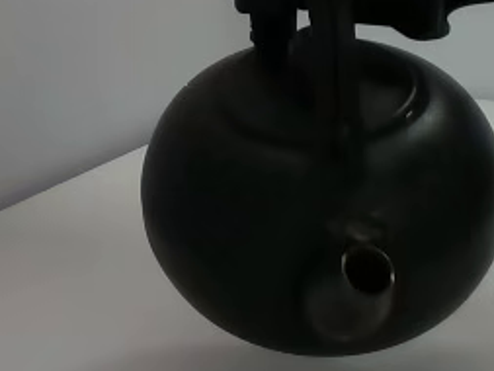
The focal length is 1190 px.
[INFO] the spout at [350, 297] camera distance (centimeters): 36.0
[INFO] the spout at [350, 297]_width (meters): 0.032
